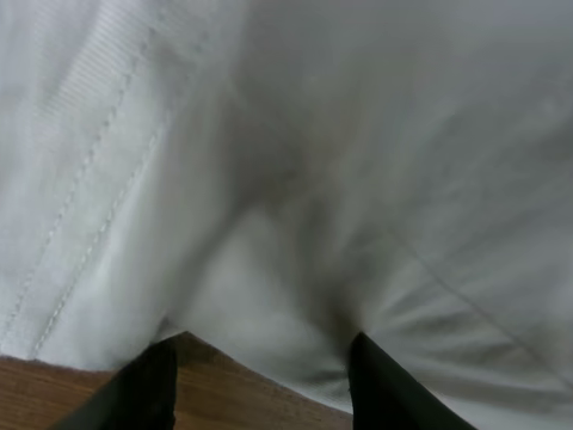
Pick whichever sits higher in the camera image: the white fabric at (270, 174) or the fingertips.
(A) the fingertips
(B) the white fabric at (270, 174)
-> (B) the white fabric at (270, 174)
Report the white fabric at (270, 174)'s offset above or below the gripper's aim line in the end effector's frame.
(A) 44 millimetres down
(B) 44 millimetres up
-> (B) 44 millimetres up
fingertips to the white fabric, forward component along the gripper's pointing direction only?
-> 7 millimetres
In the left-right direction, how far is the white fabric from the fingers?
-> 2 millimetres to the right
